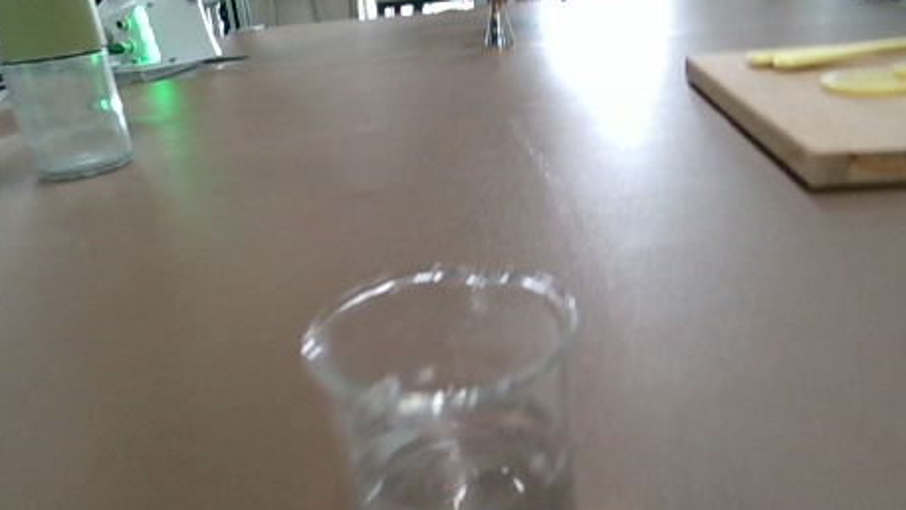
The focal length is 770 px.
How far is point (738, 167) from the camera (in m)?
0.404
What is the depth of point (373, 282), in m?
0.313
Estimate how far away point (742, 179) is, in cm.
38.6
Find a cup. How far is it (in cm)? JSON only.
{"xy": [437, 366], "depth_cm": 20.4}
